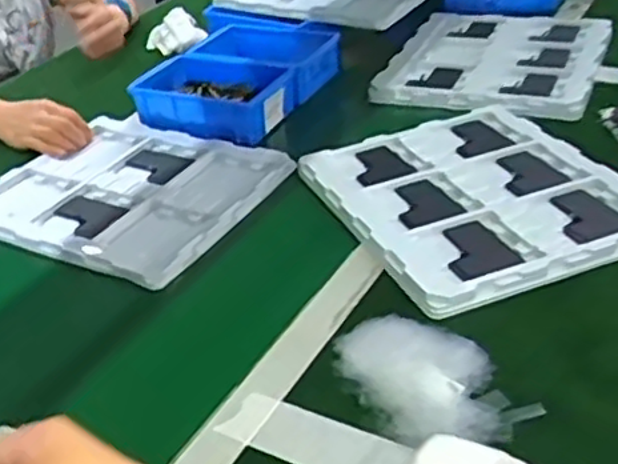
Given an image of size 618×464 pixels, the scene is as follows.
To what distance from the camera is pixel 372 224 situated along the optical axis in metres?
0.824

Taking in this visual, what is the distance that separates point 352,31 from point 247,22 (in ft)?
0.546

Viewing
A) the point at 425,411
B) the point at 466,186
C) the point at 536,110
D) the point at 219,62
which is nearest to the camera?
the point at 425,411

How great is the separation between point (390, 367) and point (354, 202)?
0.832 ft

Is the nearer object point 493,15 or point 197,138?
point 197,138

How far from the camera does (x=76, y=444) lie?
407 mm

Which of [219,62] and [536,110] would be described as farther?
[219,62]

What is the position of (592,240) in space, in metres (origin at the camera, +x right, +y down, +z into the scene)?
(0.259, 0.008, 0.749)

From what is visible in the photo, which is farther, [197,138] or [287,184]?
[197,138]

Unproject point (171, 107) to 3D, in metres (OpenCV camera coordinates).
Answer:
(-0.184, -0.167, 1.066)

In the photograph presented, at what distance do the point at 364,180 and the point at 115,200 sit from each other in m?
0.294

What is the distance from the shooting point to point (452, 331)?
0.700 metres

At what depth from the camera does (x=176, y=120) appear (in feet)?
3.497

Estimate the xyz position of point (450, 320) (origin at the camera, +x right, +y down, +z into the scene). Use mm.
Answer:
(124, 78, 710)

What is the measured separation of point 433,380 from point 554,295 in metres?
0.167

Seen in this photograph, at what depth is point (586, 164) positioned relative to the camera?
0.866m

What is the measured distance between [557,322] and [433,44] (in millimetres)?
660

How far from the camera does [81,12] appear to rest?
133.7cm

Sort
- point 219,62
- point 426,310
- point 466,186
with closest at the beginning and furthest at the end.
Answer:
point 426,310
point 466,186
point 219,62

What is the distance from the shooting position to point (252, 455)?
1.972ft

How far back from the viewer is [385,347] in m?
0.678

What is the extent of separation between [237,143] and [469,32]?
45.3 centimetres

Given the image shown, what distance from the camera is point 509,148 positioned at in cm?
93.8
